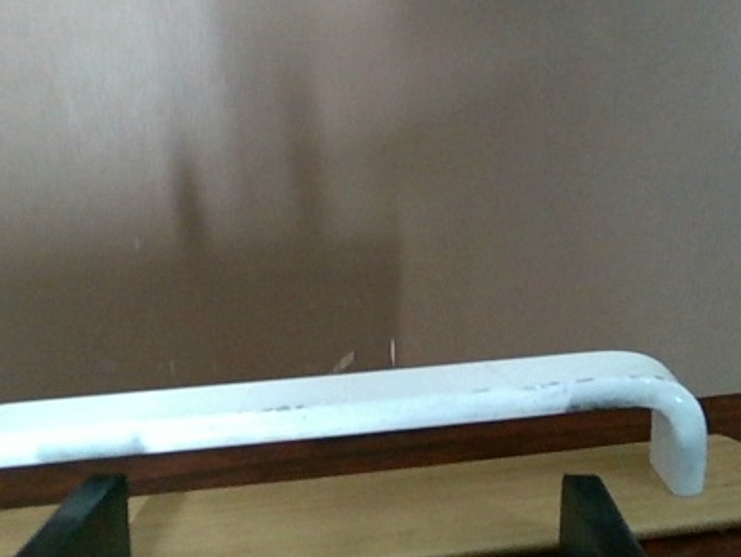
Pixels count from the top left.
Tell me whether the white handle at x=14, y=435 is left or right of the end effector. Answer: Left
